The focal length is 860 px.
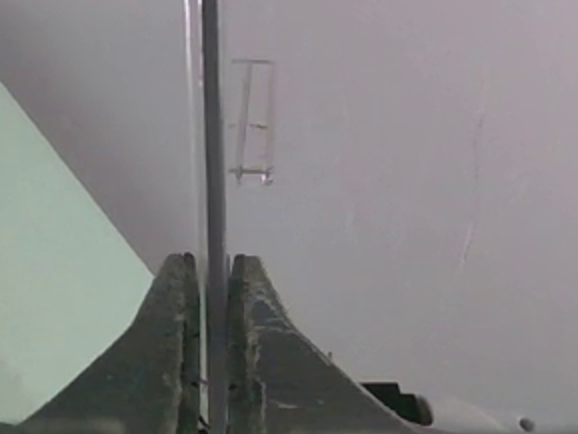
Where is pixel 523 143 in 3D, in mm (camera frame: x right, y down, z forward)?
(188, -61, 709)

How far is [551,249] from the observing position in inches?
29.38

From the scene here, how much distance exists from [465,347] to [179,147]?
0.32 meters

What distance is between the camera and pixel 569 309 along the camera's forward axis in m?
0.77

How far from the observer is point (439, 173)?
73.1cm

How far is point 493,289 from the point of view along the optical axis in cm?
77.2

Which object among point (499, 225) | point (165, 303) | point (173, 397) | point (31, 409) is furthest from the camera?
point (499, 225)

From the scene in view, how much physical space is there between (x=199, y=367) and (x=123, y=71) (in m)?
0.67

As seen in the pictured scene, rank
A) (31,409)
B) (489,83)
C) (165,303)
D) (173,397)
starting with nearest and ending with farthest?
(173,397) < (165,303) < (31,409) < (489,83)

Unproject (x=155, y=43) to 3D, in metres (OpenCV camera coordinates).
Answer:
(-0.115, -0.148, 0.719)

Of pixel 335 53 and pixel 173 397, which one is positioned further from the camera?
pixel 335 53

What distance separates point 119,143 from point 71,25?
0.370 feet

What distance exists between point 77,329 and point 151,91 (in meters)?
0.22

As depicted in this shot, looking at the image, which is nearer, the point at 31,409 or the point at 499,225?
the point at 31,409

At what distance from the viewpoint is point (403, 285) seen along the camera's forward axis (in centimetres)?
78.5

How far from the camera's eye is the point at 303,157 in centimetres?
74.4

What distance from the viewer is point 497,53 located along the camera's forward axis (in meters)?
0.68

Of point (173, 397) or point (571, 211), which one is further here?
point (571, 211)

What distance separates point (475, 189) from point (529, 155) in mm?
52

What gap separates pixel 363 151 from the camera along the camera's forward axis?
28.88 inches

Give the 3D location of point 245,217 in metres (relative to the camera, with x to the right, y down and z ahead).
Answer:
(-0.041, -0.001, 0.779)

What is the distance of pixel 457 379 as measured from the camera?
820 millimetres

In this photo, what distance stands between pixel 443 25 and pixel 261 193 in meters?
0.21
